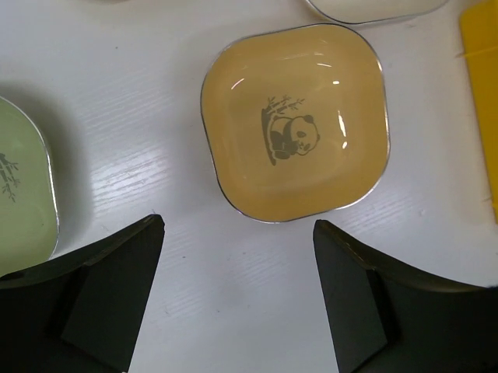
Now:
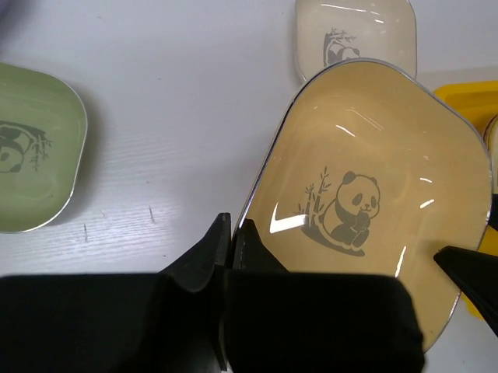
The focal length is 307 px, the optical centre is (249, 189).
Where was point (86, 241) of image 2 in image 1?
hidden
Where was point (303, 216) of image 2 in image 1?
moved
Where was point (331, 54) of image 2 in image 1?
out of view
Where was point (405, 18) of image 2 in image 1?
out of view
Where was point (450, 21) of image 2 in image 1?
out of view
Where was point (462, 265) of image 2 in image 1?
moved
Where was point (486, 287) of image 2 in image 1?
moved
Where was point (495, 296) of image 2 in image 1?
out of view
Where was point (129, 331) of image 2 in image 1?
on the gripper
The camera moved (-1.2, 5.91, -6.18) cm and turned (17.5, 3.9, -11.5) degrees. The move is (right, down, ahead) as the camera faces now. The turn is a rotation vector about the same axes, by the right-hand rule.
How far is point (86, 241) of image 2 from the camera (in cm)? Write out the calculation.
Same point in image 1: hidden, so can't triangulate
Estimated depth ≈ 29.3 cm
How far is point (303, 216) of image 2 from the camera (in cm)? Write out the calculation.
Same point in image 1: it moved, so can't triangulate
Estimated depth ≈ 17.2 cm
